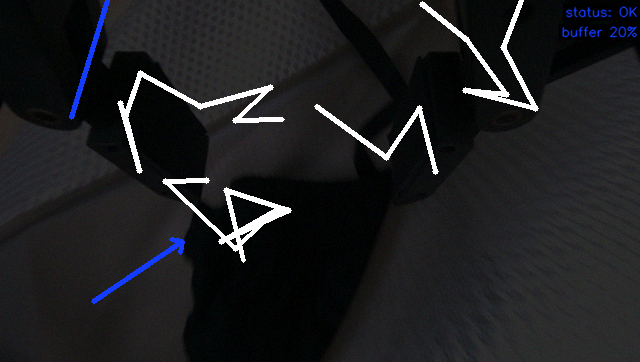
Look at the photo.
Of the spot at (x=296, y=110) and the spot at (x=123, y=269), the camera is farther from the spot at (x=123, y=269).
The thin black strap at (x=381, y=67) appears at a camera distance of 127mm.
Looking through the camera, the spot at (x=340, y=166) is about 133mm away.
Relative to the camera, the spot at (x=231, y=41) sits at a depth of 144mm.
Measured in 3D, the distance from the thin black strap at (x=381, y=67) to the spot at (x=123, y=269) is 176mm.
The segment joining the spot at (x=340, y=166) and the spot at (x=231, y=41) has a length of 74mm.
